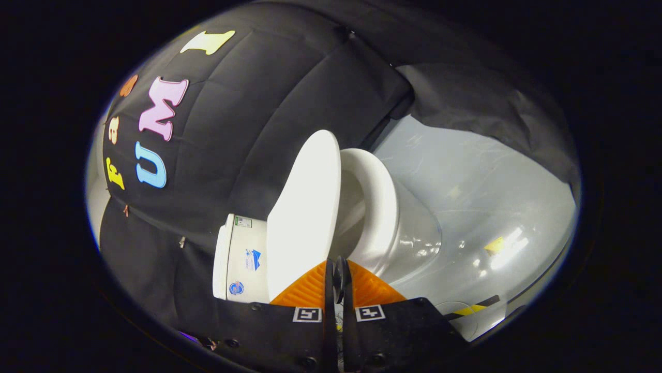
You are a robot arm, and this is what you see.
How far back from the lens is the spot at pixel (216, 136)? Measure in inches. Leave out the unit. 18.8
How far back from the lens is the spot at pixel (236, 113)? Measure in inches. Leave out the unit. 17.7
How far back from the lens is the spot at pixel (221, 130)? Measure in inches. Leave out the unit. 18.5
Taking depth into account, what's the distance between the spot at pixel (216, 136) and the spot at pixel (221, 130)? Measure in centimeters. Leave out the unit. 3.4
